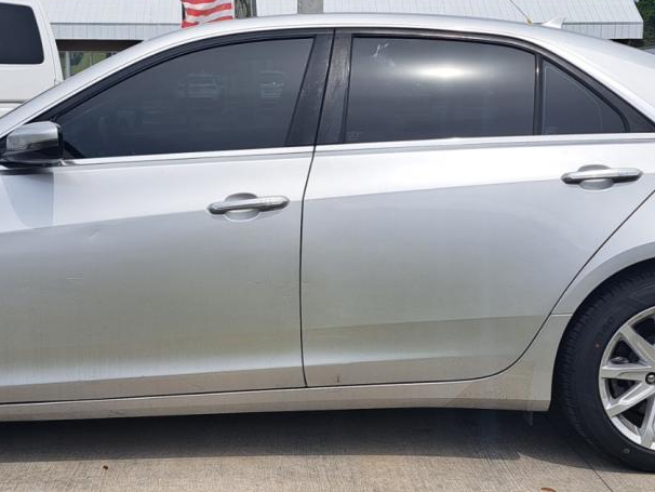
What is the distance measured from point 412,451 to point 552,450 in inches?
21.2

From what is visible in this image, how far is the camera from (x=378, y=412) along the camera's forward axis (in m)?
5.02

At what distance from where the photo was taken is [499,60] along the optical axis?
4339 mm

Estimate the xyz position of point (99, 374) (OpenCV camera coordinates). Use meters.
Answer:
(-0.80, 0.45, 4.07)

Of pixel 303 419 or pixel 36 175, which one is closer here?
pixel 36 175

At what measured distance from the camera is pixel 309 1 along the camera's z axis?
10.2 m

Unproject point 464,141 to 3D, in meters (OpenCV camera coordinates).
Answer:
(0.48, -0.37, 4.20)

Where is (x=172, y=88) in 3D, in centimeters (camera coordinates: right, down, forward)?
(-56, -57, 419)

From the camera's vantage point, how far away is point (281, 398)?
4184 millimetres

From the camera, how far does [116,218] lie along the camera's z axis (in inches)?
157

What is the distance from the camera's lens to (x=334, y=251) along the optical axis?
4.04m

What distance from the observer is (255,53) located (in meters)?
4.27

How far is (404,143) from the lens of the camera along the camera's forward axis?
4181 mm

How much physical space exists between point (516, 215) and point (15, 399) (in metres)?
1.87

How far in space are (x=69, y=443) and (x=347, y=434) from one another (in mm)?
1097

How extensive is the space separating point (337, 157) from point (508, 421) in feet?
4.86

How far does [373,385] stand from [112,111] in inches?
53.2

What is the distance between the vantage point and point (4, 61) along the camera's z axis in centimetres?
849

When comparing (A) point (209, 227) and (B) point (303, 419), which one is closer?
(A) point (209, 227)

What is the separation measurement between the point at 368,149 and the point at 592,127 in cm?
83
